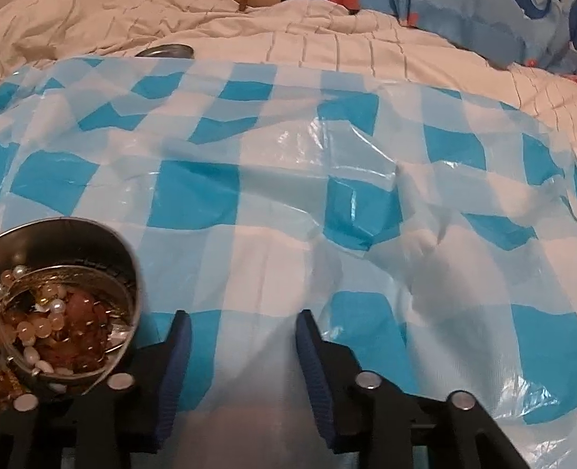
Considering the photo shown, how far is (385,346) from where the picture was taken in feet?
0.38

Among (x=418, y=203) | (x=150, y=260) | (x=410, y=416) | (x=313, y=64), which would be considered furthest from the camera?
(x=313, y=64)

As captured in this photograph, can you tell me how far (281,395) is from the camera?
4.07 inches

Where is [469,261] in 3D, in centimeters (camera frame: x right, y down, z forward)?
(8.8, 1.2, 13.9)

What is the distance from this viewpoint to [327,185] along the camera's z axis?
0.21 meters

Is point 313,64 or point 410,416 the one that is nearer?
point 410,416

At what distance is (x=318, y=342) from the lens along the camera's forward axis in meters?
0.10

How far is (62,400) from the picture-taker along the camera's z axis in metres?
0.06

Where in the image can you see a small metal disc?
(165, 52)

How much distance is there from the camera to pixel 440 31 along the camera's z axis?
24.21 inches

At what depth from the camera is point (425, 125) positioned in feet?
0.91

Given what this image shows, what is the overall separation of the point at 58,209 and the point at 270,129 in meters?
0.16

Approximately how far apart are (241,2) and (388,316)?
78.2cm

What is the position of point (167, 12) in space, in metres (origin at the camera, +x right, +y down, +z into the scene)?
(-0.252, -0.509, 0.570)

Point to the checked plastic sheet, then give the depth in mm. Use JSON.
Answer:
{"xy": [294, 204], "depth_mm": 204}

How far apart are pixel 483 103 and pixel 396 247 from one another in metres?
0.26

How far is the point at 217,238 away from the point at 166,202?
0.146 ft

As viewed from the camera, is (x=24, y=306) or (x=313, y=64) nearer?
(x=24, y=306)

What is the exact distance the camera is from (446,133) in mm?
272
